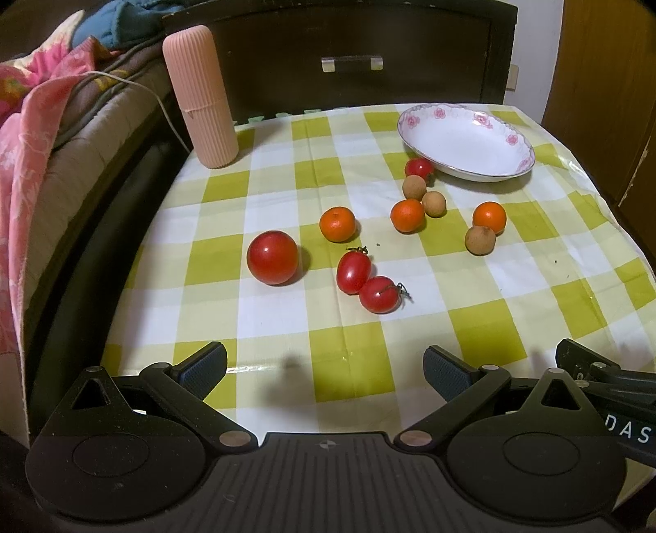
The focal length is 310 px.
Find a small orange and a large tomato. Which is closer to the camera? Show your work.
Small orange: pixel (338, 221), depth ≈ 26.9 cm
Large tomato: pixel (272, 256), depth ≈ 23.4 cm
Comparison: 23.4 < 26.9
Closer: large tomato
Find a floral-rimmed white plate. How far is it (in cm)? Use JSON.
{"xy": [470, 145], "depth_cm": 35.8}
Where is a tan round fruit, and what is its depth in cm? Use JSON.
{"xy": [433, 202], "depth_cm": 28.6}
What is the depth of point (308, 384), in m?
0.206
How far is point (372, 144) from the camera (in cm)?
37.9
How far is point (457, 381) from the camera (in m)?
0.102
